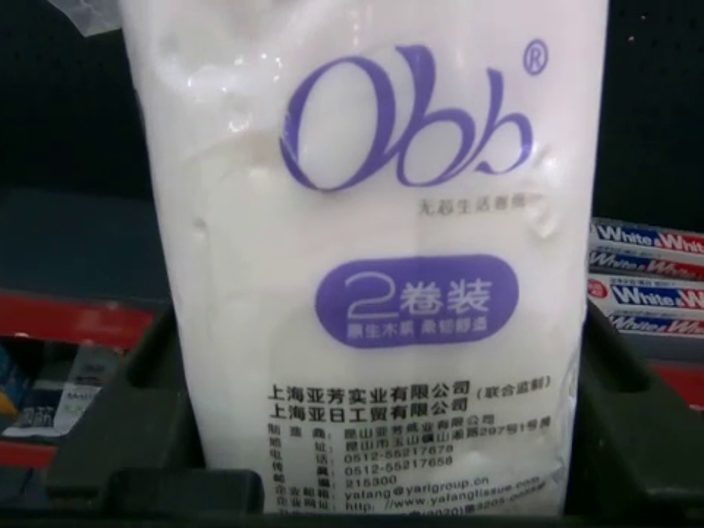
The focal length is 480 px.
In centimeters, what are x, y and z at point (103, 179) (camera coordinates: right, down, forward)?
(-27.5, -9.4, 51.7)

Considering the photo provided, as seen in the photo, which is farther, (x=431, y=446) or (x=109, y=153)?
(x=109, y=153)

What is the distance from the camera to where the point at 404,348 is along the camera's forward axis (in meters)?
0.07

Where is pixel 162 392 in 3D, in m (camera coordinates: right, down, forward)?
(-0.032, 0.022, 0.080)

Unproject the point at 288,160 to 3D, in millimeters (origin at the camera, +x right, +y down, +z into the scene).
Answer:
(-8, -13, 62)

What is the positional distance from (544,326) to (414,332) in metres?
0.02

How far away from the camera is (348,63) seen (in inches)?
2.30

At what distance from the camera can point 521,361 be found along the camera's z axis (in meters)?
0.07

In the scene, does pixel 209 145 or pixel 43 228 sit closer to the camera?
pixel 209 145

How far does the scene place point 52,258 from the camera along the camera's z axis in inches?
17.50

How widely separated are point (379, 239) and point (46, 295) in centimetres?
45.1

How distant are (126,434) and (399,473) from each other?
4.3 cm

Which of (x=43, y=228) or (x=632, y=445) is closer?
(x=632, y=445)

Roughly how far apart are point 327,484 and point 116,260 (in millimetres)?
440

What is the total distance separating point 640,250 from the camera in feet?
1.52

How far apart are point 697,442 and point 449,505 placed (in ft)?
0.12

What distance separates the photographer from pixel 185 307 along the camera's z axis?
0.239ft

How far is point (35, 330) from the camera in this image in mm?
428

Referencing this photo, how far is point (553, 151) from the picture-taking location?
0.07 meters

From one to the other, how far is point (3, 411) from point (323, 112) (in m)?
0.93

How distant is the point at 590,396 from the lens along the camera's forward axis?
0.269ft
